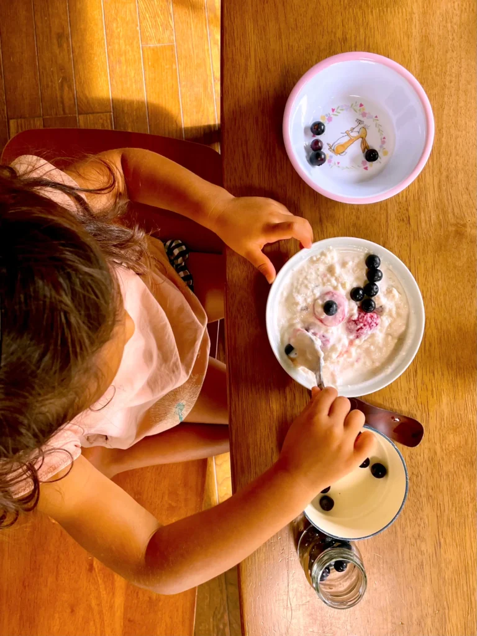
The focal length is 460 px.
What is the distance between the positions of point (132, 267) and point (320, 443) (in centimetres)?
37

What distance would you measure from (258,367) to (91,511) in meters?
0.30

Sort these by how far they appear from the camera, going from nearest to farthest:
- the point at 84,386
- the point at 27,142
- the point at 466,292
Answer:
1. the point at 84,386
2. the point at 466,292
3. the point at 27,142

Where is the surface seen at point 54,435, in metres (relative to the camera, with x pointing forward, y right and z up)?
(0.55, -0.22, -0.14)

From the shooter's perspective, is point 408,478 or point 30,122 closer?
point 408,478

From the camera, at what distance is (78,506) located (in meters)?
0.62

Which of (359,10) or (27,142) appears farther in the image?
(27,142)

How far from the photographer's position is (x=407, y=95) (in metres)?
0.60

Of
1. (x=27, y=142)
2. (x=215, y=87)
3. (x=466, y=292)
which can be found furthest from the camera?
(x=215, y=87)

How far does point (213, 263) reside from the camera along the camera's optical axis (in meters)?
0.89

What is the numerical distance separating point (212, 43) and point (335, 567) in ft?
4.45

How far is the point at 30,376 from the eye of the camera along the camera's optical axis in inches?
17.1

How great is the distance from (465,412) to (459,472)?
8 cm

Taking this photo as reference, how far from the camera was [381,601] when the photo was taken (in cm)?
59

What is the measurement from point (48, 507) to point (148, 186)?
1.58 ft

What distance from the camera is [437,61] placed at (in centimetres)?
62

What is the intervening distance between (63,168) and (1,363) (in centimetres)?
50

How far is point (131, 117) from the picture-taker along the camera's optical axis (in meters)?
1.34

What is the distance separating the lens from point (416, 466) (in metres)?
0.59

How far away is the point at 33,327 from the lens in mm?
420

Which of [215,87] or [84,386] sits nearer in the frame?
[84,386]

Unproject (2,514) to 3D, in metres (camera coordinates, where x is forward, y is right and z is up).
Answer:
(0.65, -0.33, -0.28)

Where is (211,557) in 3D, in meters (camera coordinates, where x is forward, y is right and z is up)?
(0.59, -0.03, -0.30)
